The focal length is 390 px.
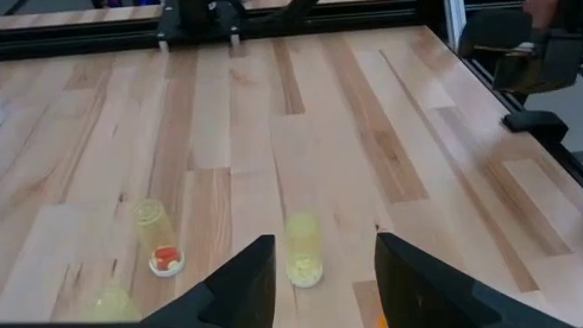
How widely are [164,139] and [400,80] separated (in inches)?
11.79

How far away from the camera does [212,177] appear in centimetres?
37.2

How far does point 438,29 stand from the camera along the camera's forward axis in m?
0.61

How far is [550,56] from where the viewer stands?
0.984 feet

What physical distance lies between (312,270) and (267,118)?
21.6cm

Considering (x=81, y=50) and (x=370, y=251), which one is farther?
(x=81, y=50)

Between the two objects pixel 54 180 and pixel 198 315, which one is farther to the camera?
pixel 54 180

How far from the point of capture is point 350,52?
561 millimetres

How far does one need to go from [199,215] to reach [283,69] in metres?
0.27

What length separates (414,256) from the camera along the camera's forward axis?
3.43 inches

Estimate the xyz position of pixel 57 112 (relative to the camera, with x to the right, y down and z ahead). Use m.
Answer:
(-0.282, -0.062, 0.468)

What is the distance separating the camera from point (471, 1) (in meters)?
0.64

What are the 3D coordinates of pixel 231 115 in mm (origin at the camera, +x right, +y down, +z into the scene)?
(-69, -55, 451)

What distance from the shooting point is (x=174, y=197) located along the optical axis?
353mm

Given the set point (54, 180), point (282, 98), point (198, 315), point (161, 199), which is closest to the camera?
point (198, 315)

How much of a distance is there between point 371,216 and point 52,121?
0.38m

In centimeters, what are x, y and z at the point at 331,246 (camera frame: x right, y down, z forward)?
(3.2, 6.6, 30.5)

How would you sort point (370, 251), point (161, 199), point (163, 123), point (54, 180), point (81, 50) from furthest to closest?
point (81, 50), point (163, 123), point (54, 180), point (161, 199), point (370, 251)

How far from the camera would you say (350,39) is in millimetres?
591

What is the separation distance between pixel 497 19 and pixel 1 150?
49.5cm

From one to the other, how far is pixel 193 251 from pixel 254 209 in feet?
0.21

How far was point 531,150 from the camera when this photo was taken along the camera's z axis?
38.8 centimetres

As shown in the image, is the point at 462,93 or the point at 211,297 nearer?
the point at 211,297
